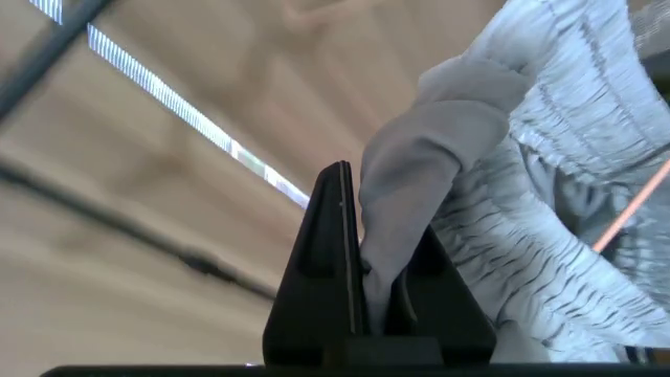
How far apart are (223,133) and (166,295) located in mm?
525

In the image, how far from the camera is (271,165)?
0.815 meters

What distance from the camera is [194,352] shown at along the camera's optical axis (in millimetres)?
1147

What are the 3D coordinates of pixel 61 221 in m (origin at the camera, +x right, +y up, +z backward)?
(-0.547, -0.067, -0.686)

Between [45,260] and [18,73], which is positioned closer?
[18,73]

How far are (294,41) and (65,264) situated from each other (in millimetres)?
697

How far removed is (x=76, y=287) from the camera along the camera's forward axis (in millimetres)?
801

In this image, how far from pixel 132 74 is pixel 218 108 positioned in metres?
0.156

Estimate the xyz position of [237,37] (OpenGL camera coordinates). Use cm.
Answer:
(-17.2, 27.9, -62.5)

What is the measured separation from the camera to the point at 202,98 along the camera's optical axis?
655mm

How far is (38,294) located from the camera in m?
0.767

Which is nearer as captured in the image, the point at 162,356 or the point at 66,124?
the point at 66,124

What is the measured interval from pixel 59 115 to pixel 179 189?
25.2 cm

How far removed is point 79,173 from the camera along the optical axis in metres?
0.624

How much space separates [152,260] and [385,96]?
0.704 metres

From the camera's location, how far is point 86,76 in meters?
0.570

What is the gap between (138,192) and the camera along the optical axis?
0.699 m

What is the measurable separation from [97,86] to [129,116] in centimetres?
7.1

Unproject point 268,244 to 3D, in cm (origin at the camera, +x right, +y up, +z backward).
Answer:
(-17.5, -15.8, -96.3)

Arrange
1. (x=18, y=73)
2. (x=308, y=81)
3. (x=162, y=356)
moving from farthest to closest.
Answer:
(x=162, y=356), (x=308, y=81), (x=18, y=73)

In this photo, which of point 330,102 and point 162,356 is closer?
point 330,102

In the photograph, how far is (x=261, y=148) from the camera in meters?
0.774

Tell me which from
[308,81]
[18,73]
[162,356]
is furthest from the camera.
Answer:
[162,356]
